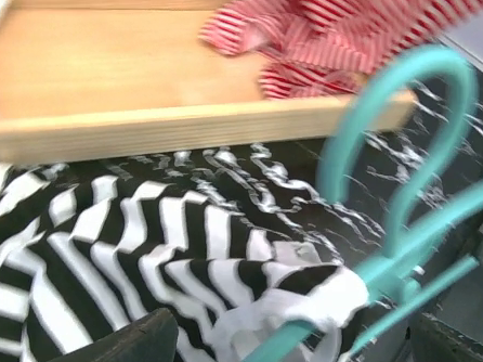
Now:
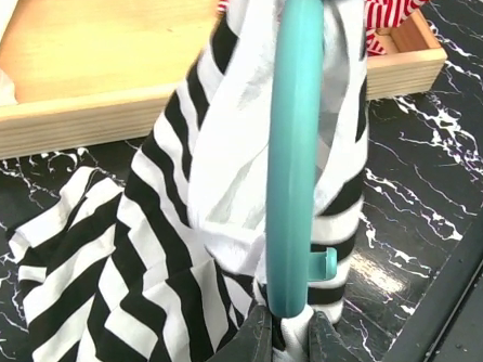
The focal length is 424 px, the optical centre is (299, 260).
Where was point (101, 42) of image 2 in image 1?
[83, 60]
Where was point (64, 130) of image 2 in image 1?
[42, 147]
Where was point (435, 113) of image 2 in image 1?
[403, 150]
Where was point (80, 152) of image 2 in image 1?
[59, 168]
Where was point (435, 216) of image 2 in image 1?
hidden
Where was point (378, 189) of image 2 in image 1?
[345, 219]
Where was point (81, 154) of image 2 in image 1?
[60, 169]
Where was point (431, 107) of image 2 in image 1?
[399, 144]
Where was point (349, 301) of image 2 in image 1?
hidden
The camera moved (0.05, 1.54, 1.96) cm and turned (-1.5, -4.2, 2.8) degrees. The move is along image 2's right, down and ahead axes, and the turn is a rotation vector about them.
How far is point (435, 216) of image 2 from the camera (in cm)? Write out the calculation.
Same point in image 1: hidden, so can't triangulate
Depth ~ 45.4 cm
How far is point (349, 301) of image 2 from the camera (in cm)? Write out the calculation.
Same point in image 1: hidden, so can't triangulate
Depth ~ 40.1 cm
